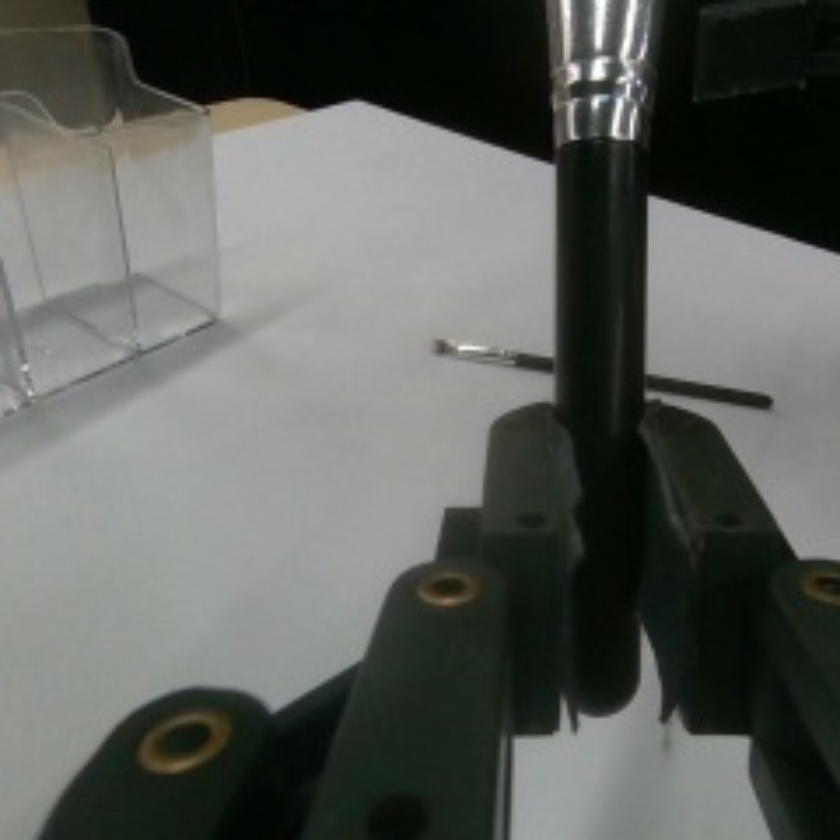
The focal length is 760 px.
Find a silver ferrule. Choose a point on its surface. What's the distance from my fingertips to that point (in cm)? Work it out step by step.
Where the fingertips would meet: pixel (594, 464), depth ~ 11.2 cm
Silver ferrule: pixel (603, 113), depth ~ 8.1 cm
Forward = object depth - fingertip depth = 8.1 - 11.2 = -3.1 cm
Right of the fingertips ~ -0.2 cm
Down from the fingertips ~ -3.9 cm
Distance = sqrt(forward**2 + right**2 + down**2) = sqrt((-3.1)**2 + (-0.2)**2 + (-3.9)**2) = 5.0 cm
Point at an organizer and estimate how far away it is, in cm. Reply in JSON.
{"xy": [1, 187], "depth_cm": 21.2}
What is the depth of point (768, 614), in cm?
6.0
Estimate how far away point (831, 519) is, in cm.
27.7
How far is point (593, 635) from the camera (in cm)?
8.6
